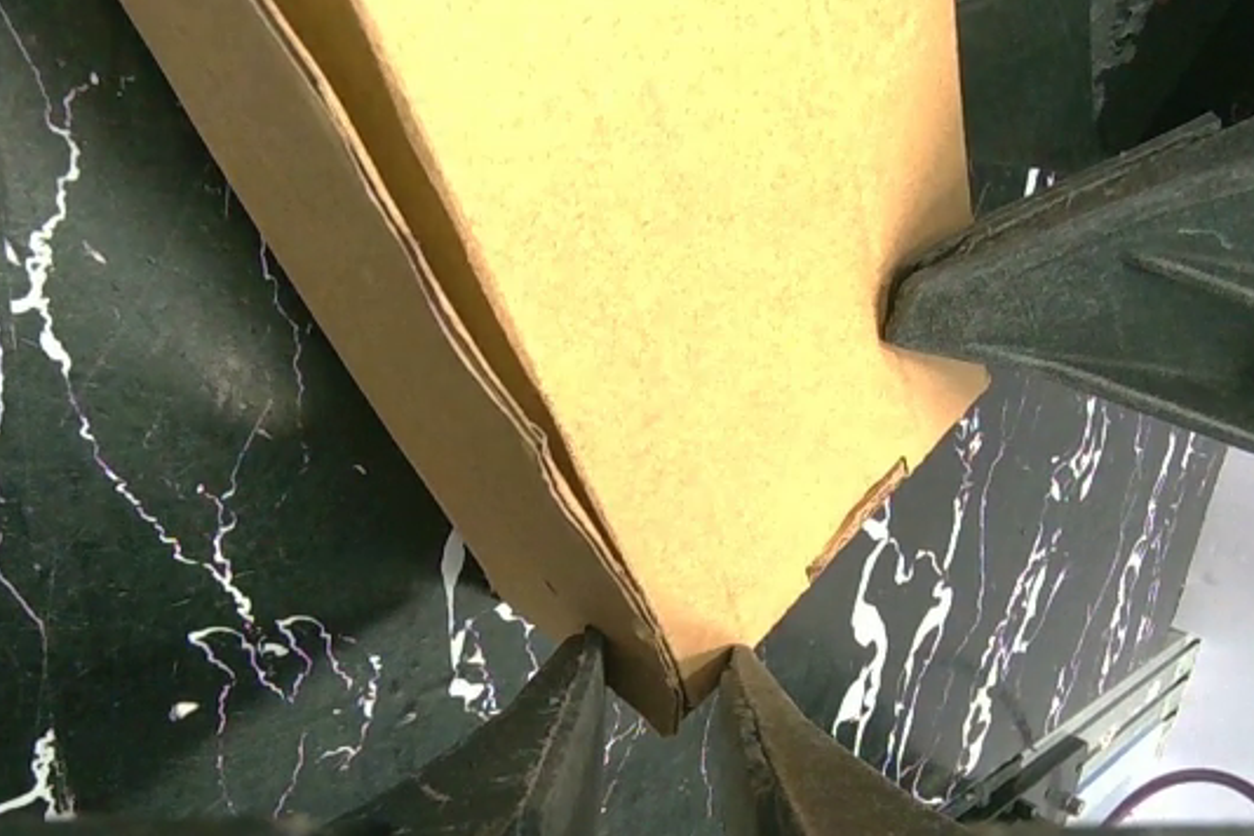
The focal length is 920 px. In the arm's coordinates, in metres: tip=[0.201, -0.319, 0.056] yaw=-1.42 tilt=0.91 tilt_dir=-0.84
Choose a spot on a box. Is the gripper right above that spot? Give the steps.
Box: pixel (590, 221)
Going straight down, the gripper lands at: (506, 584)
Gap right in the picture ≈ -0.022 m, after correcting for the viewing angle (in raw pixels, the point is right of the landing spot)
Gap up in the picture ≈ 0.070 m
Picture right, in the arm's axes = (cos(yaw), sin(yaw)) = (cos(-1.42), sin(-1.42)) = (0.150, -0.989)
Picture up, in the arm's axes = (-sin(yaw), cos(yaw)) = (0.989, 0.150)
Move = gap right * picture right + gap up * picture up = -0.022 * (0.150, -0.989) + 0.070 * (0.989, 0.150) = (0.066, 0.032) m
Target = tip + move = (0.201, -0.319) + (0.066, 0.032) = (0.267, -0.287) m
Length of the move = sqrt(0.066^2 + 0.032^2) = 0.073 m
Lined up (within 0.02 m)? 0.073 >= 0.02, so no
